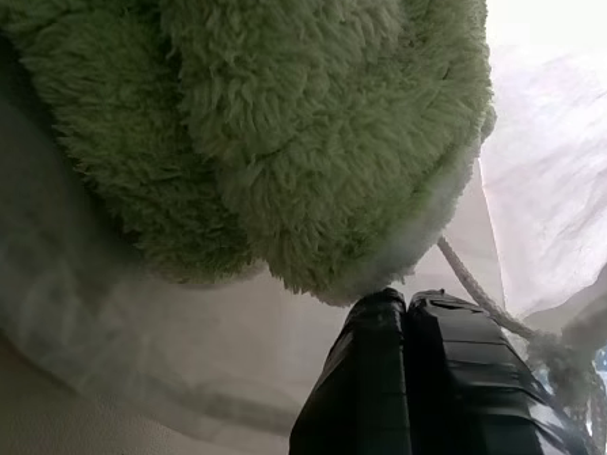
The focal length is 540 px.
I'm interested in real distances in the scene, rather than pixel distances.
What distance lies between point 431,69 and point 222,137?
0.03 metres

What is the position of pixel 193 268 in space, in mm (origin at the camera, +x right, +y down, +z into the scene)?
(-18, 7, 89)

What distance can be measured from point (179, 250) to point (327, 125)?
3.3 cm

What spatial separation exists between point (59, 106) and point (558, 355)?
0.08 metres

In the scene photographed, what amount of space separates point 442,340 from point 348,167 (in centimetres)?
2.6

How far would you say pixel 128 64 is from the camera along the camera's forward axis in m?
0.07

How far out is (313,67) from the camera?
0.07m

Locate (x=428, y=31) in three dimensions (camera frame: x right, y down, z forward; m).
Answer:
(0.018, -0.028, 0.078)

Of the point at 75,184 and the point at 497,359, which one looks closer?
the point at 497,359

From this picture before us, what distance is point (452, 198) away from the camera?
0.08 metres

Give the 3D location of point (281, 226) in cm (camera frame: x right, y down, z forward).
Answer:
(-0.3, 0.0, 7.6)

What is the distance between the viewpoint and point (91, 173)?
0.260ft

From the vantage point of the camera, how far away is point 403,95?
0.07 metres

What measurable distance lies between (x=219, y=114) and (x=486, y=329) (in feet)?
0.15

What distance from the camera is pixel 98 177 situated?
8.0 cm

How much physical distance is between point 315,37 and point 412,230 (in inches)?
1.18

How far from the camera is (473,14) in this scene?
0.08 meters

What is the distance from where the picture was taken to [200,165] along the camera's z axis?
79 mm

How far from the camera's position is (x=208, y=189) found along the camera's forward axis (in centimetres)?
8.2
